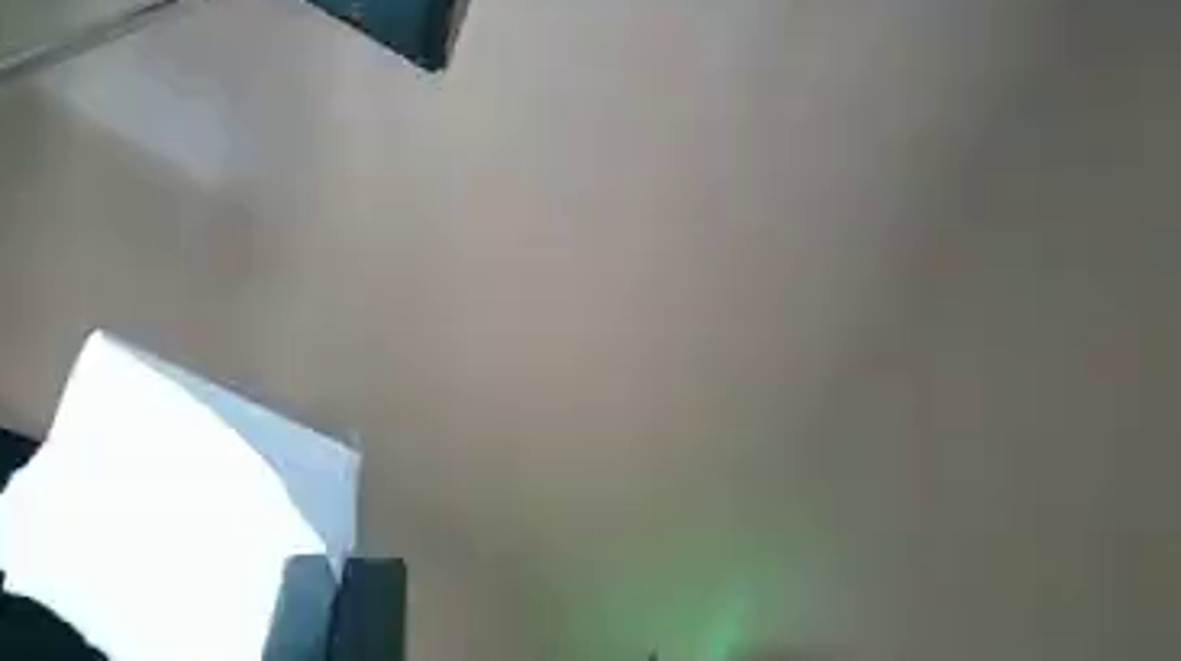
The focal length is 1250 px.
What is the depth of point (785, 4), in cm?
51.9
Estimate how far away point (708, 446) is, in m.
0.631
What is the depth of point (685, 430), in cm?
63.4
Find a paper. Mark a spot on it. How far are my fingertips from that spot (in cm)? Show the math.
Where the fingertips would meet: pixel (351, 613), depth ≈ 15.6 cm
Paper: pixel (153, 523), depth ≈ 17.5 cm
Ahead = object depth - fingertip depth = 17.5 - 15.6 = 1.9 cm
Right of the fingertips ≈ -2.9 cm
Down from the fingertips ≈ -0.6 cm
Straight-line distance = sqrt(ahead^2 + right^2 + down^2) = sqrt(1.9^2 + (-2.9)^2 + (-0.6)^2) = 3.5 cm
